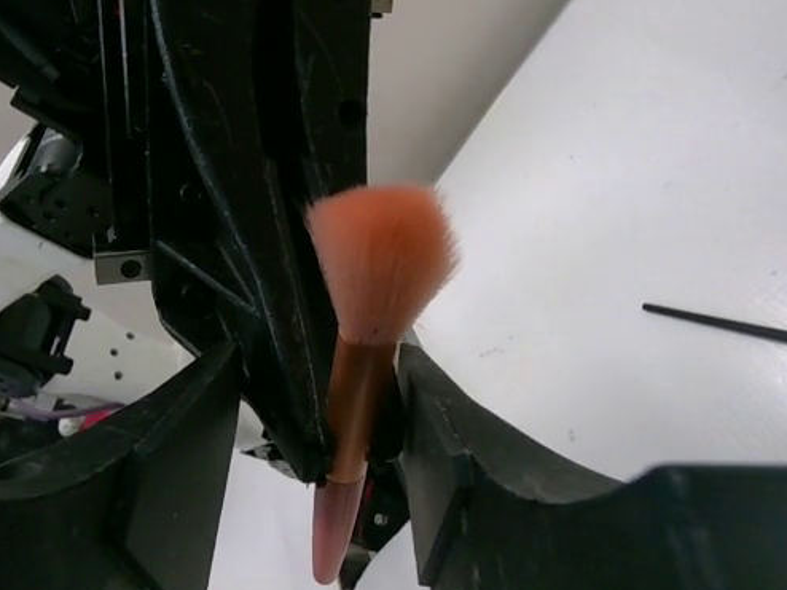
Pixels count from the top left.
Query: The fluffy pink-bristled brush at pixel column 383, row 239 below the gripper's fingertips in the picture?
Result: No.
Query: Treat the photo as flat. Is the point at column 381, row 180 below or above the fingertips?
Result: The point at column 381, row 180 appears above the fingertips in the photo.
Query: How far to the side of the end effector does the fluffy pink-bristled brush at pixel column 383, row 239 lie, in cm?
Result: Looks like 1.2 cm to the right.
